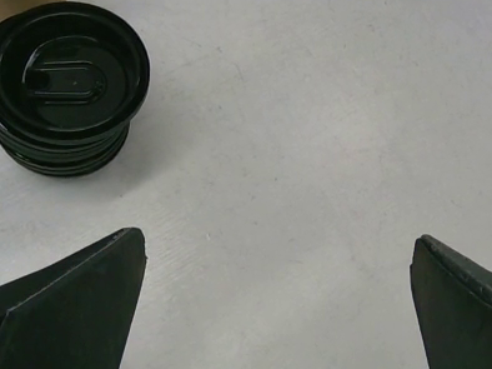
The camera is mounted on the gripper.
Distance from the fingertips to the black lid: 216 millimetres.
